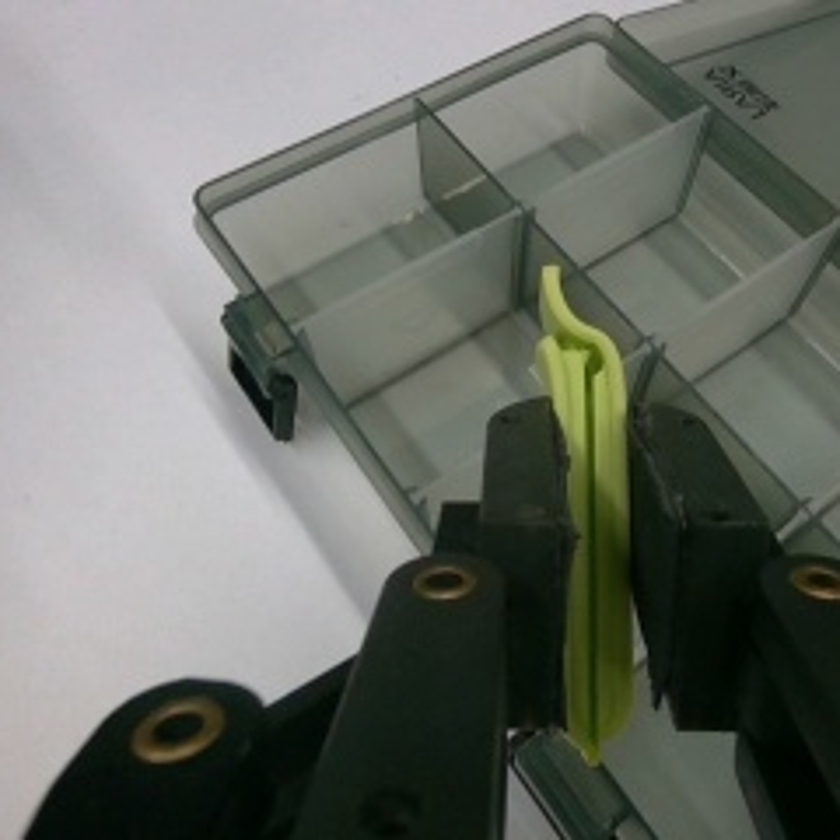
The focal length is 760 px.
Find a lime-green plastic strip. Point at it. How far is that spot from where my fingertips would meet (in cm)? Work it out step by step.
Where the fingertips would meet: pixel (586, 477), depth ~ 11.2 cm
Lime-green plastic strip: pixel (589, 509), depth ~ 9.2 cm
Forward = object depth - fingertip depth = 9.2 - 11.2 = -2.0 cm
Right of the fingertips ~ -0.1 cm
Down from the fingertips ~ 0.2 cm
Distance = sqrt(forward**2 + right**2 + down**2) = sqrt((-2.0)**2 + (-0.1)**2 + 0.2**2) = 2.0 cm
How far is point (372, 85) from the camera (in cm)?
26.5
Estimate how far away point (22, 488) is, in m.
0.189
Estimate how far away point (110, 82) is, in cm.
26.0
